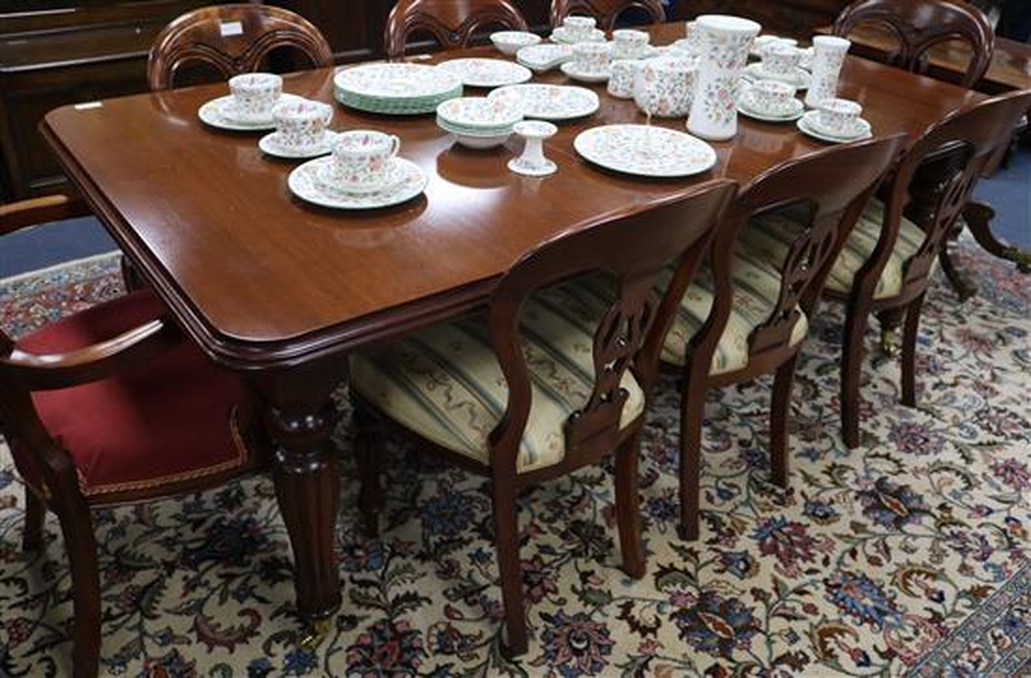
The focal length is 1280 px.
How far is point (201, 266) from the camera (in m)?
1.66
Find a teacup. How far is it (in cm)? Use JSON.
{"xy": [362, 160], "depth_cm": 179.1}
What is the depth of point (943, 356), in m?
2.75
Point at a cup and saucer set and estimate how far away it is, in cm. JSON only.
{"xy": [358, 175], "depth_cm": 180.4}
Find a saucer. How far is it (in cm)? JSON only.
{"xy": [357, 201], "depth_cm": 179.4}
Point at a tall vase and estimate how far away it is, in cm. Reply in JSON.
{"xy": [718, 73], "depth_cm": 206.5}
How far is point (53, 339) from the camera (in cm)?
191.1
